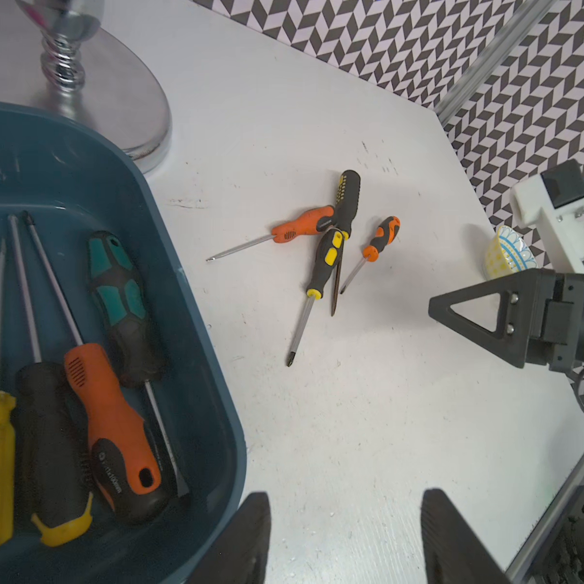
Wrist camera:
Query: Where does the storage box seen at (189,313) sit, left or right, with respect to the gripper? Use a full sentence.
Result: The storage box seen at (189,313) is positioned to the gripper's left.
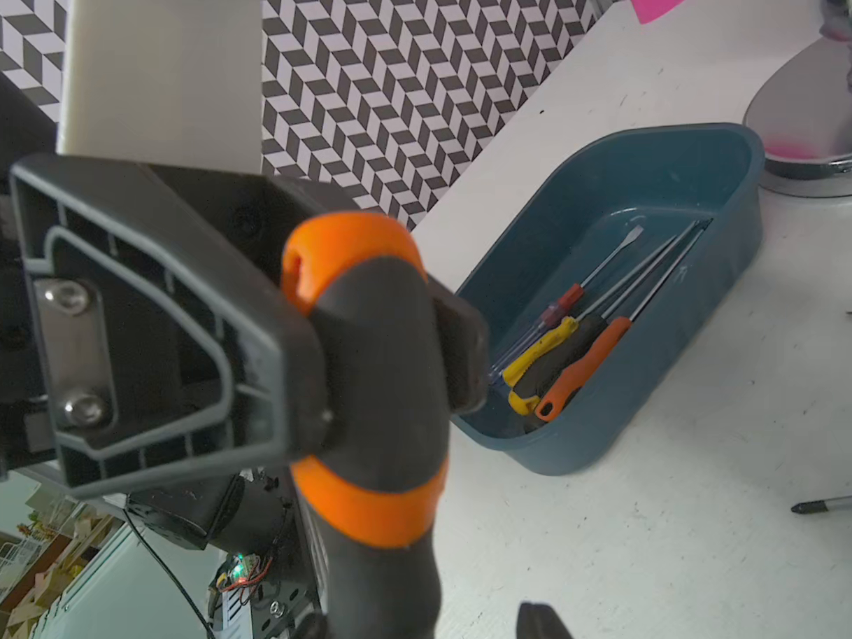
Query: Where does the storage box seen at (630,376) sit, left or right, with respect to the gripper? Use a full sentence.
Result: The storage box seen at (630,376) is positioned to the gripper's right.
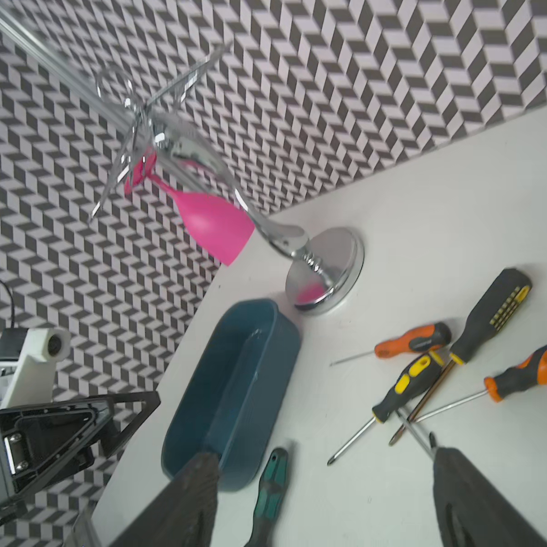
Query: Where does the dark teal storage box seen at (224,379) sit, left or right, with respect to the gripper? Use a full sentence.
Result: The dark teal storage box seen at (224,379) is positioned to the gripper's left.
